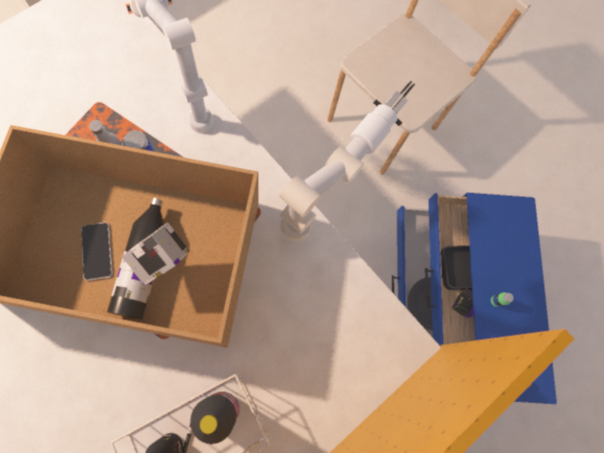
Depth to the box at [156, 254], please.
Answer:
105 cm.
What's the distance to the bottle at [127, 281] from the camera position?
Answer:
112 cm.
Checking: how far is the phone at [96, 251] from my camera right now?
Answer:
121 cm.
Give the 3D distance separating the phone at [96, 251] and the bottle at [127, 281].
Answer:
17 cm.
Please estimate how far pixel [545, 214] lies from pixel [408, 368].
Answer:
151 cm.
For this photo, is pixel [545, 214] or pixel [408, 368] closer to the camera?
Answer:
Pixel [408, 368].
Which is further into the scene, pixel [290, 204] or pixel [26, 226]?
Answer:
Pixel [26, 226].
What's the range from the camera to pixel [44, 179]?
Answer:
125 cm.
